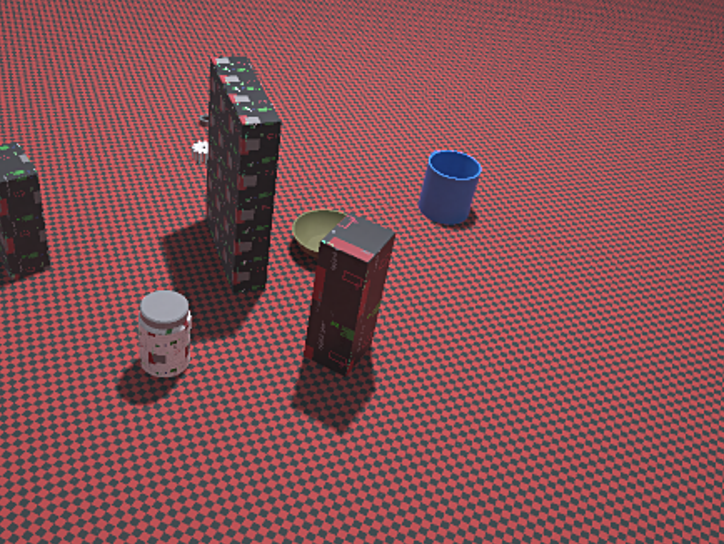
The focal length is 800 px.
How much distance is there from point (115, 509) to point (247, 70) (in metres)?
0.611

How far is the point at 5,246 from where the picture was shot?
1099 mm

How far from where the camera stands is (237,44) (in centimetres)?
184.4

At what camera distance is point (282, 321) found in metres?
1.162

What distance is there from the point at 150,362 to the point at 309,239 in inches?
15.14

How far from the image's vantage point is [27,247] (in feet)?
3.684

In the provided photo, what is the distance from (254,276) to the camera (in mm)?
1184

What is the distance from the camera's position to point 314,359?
3.634ft

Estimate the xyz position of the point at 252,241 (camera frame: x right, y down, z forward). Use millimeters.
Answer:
(-157, -44, 1139)

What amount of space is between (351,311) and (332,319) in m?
0.036

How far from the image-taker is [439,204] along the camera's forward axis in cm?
138.6

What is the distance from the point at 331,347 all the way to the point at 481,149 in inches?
27.76

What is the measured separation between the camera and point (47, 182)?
1333 millimetres

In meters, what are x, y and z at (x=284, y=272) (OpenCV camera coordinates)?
(-0.121, 0.001, 1.245)

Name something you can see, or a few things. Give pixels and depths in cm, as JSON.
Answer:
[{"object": "mug", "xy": [449, 192], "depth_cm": 136.7}, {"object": "jar", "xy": [164, 334], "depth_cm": 98.9}, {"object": "box", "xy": [347, 292], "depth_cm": 101.0}]
